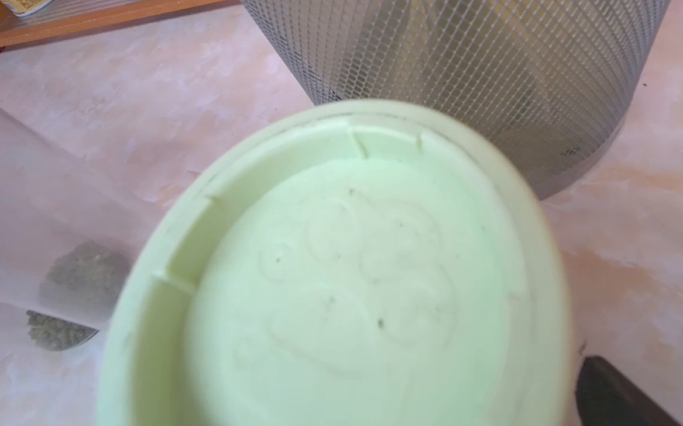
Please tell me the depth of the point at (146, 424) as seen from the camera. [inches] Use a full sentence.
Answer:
The distance from the camera to the point at (146, 424) is 2.8 inches.
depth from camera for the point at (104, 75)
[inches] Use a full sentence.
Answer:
The point at (104, 75) appears at a camera distance of 16.7 inches.
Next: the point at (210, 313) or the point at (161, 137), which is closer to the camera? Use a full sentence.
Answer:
Measured from the camera, the closer of the point at (210, 313) and the point at (161, 137) is the point at (210, 313).
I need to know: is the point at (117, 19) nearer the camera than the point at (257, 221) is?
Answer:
Nope.
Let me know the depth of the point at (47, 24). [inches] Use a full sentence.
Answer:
Measured from the camera, the point at (47, 24) is 19.3 inches away.
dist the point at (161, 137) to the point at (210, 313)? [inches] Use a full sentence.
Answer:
The distance separating the point at (161, 137) and the point at (210, 313) is roughly 11.7 inches.
